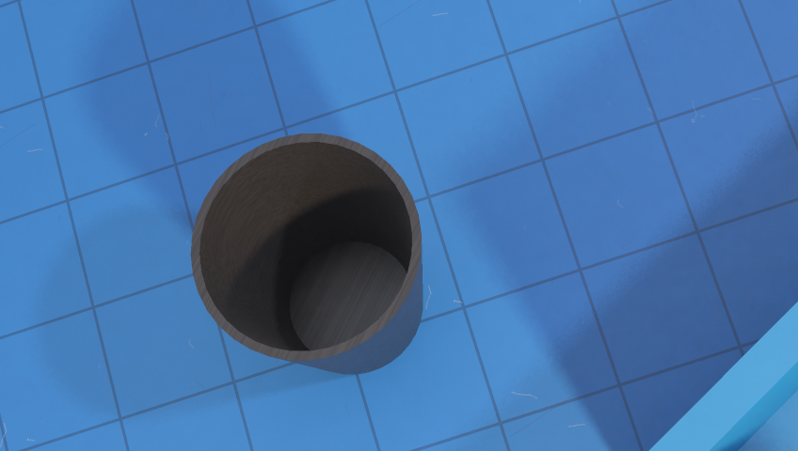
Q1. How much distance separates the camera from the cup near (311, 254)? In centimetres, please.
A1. 60.4 centimeters

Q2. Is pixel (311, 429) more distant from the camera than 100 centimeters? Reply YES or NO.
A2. NO

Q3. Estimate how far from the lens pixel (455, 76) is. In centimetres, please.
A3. 62.2 centimeters

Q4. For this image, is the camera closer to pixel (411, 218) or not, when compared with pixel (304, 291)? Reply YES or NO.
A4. YES

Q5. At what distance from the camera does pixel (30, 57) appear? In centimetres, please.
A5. 65.1 centimeters

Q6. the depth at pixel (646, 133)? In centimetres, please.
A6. 60.4 centimeters

